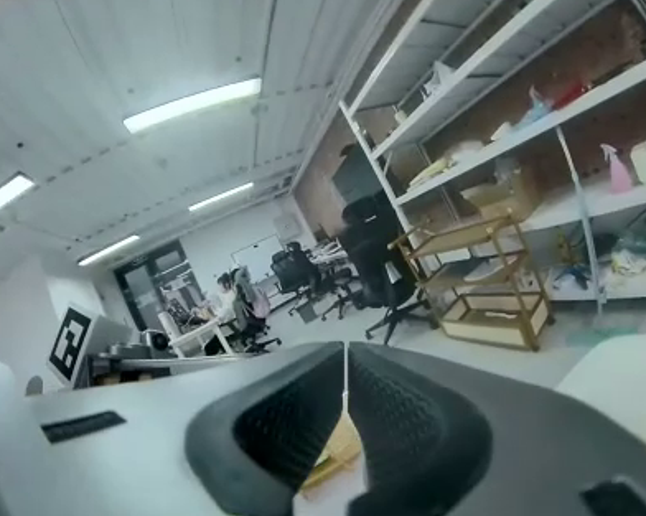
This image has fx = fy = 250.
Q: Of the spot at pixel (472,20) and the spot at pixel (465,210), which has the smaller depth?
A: The spot at pixel (472,20).
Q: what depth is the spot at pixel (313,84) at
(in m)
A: Approximately 2.77 m.
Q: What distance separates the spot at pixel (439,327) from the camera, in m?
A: Approximately 1.76 m.
